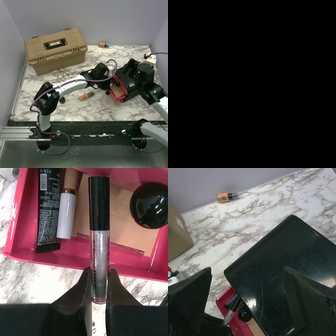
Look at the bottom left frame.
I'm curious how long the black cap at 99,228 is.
approximately 1.3 in
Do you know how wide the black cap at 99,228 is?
approximately 0.5 in
